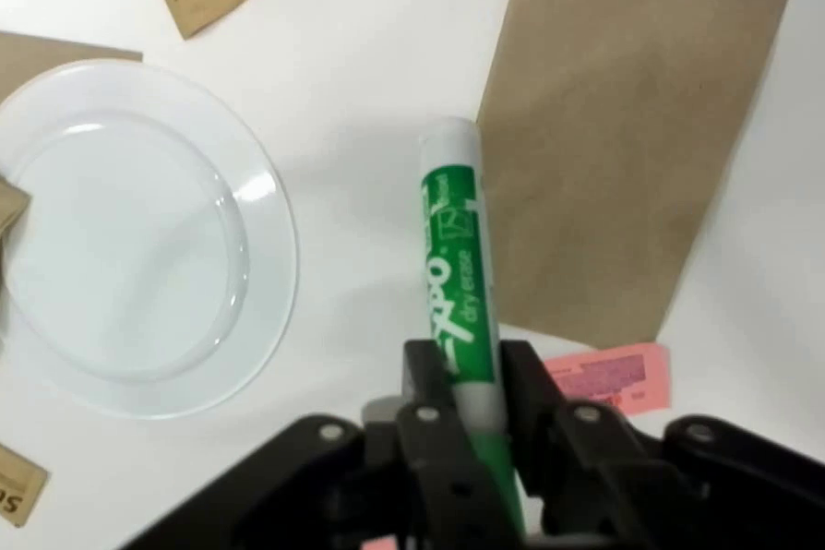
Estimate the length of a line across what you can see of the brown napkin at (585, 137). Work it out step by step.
Actual size ≈ 10.7 cm
Opposite edges: (481, 108), (722, 176)
Apparent size = √((722 − 481)² + (176 − 108)²) = 250 px
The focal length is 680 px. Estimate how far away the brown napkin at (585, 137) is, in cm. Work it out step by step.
Depth = focal length × actual size / apparent size = 680 × 10.7 / 250 = 29.1 cm
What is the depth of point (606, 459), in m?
0.11
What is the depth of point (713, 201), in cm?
29.5
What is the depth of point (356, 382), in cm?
34.7
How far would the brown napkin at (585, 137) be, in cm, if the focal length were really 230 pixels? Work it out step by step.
Depth = focal length × actual size / apparent size = 230 × 10.7 / 250 = 9.8 cm
